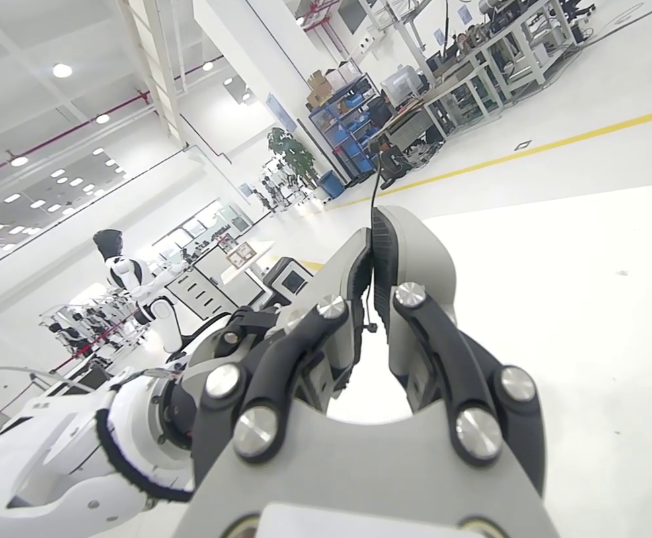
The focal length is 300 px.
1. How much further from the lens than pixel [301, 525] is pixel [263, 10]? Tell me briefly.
Estimated 397.5 cm.
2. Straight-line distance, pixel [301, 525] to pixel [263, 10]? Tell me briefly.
Close to 565.5 cm.
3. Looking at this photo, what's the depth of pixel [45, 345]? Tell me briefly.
It's about 615.8 cm away.
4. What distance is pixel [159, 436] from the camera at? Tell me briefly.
Pixel [159, 436] sits about 30.8 cm away.
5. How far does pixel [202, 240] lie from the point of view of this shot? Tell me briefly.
I'd say 687.2 cm.
